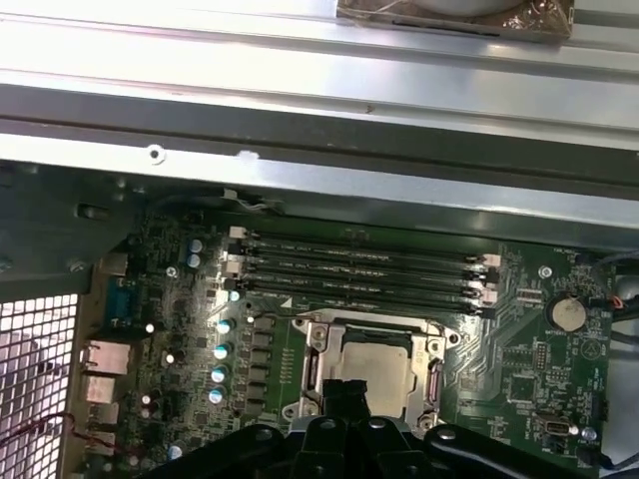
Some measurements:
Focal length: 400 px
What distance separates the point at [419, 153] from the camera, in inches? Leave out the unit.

3.7

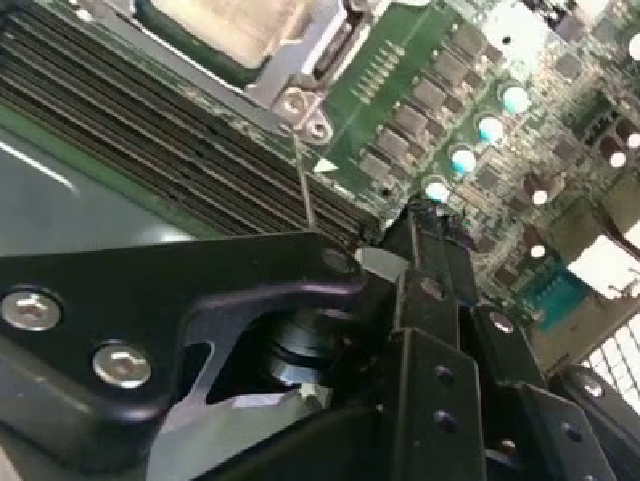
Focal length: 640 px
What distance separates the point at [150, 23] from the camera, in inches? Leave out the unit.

8.1

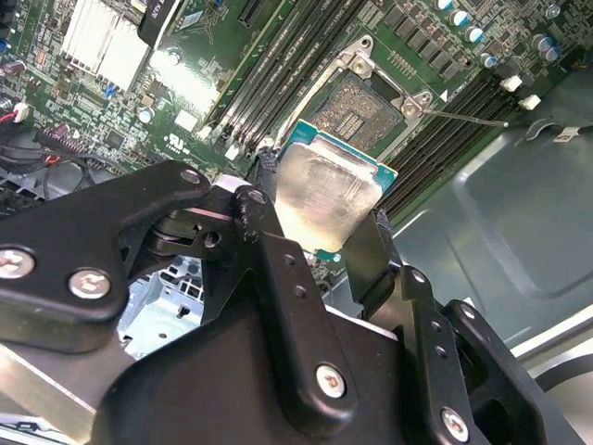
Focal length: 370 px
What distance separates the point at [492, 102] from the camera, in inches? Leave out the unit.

9.7

